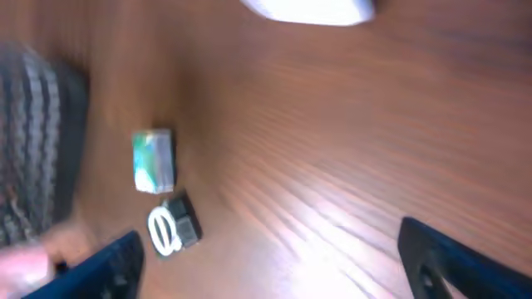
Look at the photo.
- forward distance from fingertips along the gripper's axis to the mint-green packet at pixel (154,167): 8 in
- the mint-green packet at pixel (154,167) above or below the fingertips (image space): Above
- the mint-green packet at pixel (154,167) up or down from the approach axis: Down
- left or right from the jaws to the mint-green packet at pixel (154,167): Left
